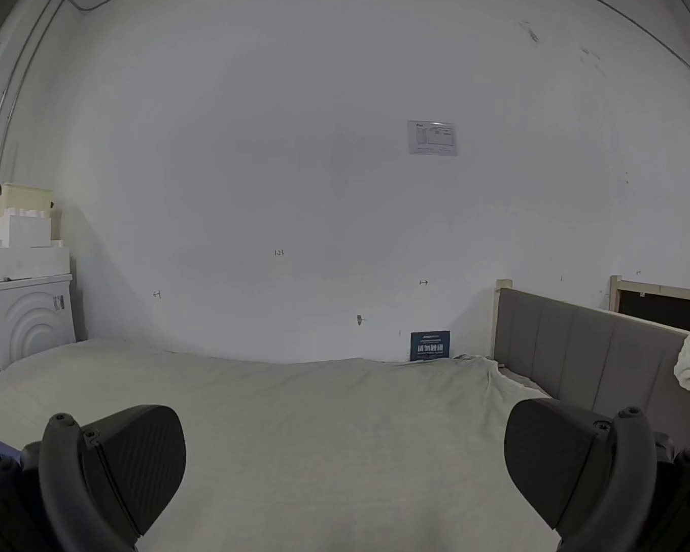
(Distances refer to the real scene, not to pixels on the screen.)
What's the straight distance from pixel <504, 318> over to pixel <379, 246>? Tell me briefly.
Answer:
As the crow flies, pixel <504, 318> to pixel <379, 246> is 595 millimetres.
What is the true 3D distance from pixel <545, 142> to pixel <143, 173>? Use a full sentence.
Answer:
Taking depth into account, pixel <545, 142> and pixel <143, 173> are 2067 millimetres apart.
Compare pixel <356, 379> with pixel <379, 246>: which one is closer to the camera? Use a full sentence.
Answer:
Out of pixel <356, 379> and pixel <379, 246>, closest to the camera is pixel <356, 379>.
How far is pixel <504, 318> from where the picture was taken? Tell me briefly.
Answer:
Pixel <504, 318> has a depth from the camera of 1029 millimetres.
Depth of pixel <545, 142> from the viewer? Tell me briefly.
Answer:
The depth of pixel <545, 142> is 1119 millimetres.
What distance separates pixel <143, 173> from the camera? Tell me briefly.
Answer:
Looking through the camera, pixel <143, 173> is about 1191 millimetres away.
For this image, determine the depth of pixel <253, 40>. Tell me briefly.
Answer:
Pixel <253, 40> lies at roughly 1122 millimetres from the camera.
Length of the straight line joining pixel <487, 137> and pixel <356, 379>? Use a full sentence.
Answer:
The real-world distance between pixel <487, 137> and pixel <356, 379> is approximately 1200 millimetres.
